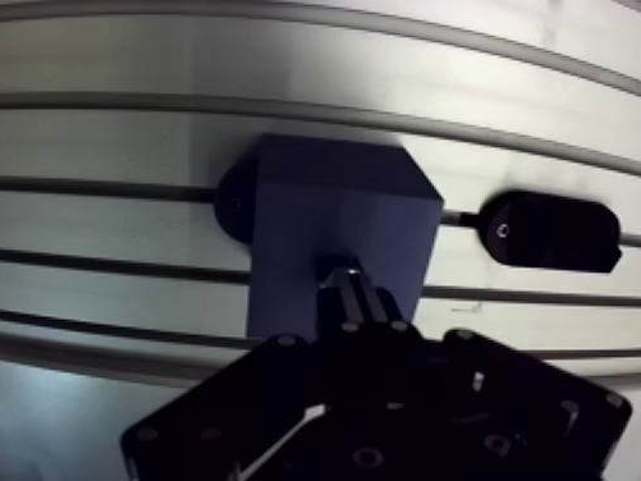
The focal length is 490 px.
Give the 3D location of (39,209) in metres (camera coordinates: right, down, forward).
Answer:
(-0.162, -0.019, 0.250)

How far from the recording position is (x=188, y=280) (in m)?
0.28

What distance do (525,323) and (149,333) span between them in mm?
254

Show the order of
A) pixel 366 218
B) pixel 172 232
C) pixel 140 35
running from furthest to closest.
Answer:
pixel 172 232 > pixel 140 35 > pixel 366 218

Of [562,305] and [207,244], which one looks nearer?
[207,244]

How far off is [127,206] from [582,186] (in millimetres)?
269

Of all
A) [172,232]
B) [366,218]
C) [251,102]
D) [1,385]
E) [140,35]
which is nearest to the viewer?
[366,218]

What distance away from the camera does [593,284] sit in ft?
1.01

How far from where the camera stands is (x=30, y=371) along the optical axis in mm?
291

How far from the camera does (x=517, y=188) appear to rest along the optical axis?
26.8 centimetres

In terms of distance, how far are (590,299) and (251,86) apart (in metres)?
0.27

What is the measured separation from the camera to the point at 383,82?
23.5cm

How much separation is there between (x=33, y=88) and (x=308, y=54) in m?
0.14

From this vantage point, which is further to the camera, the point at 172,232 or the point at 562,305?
the point at 562,305

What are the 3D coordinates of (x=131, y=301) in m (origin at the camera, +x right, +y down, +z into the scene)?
(-0.115, 0.037, 0.284)

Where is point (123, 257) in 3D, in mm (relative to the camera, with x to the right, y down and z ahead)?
(-114, 10, 270)

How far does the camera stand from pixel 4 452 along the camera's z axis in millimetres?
336

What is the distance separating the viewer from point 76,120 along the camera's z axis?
22.9cm

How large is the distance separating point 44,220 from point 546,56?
0.993ft

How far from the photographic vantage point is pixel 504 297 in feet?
1.01

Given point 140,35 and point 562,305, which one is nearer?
point 140,35

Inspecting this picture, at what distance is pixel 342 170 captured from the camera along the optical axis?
20.6cm

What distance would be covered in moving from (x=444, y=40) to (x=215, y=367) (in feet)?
0.80
